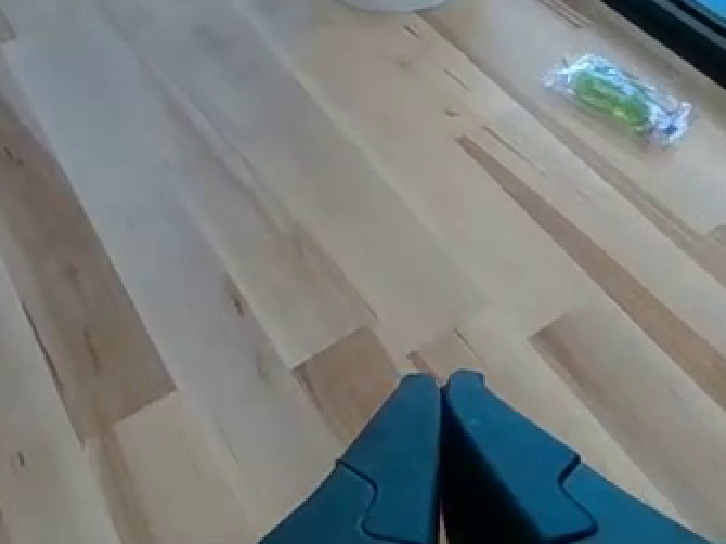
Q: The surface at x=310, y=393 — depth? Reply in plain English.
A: Roughly 29.0 centimeters.
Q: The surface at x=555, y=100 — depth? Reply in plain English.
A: The surface at x=555, y=100 sits about 37.6 centimeters away.
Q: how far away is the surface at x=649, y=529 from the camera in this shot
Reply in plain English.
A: Around 6.0 centimeters.
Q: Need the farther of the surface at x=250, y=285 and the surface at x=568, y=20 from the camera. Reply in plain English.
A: The surface at x=568, y=20.
